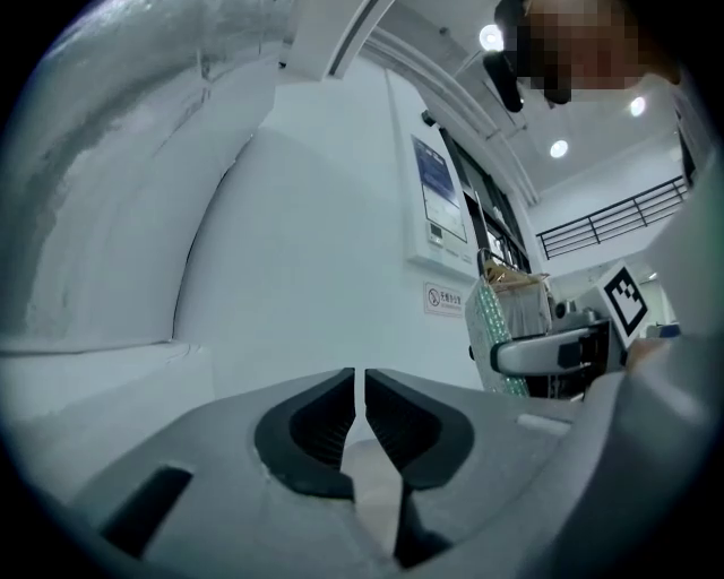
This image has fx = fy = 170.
Between pixel (485, 323) and the scrubber @ (489, 338), what's the distance?
around 1.3 centimetres
please estimate depth for pixel (304, 197)
around 42.8 centimetres
Find the depth of the scrubber @ (489, 338).
around 12.1 centimetres
pixel (453, 321) vs pixel (497, 374), which is further away
pixel (453, 321)
Can you tell me which is farther away, pixel (453, 213) or pixel (485, 323)?
pixel (453, 213)
depth of pixel (268, 152)
around 39.4 centimetres
please estimate depth for pixel (335, 150)
around 52.5 centimetres
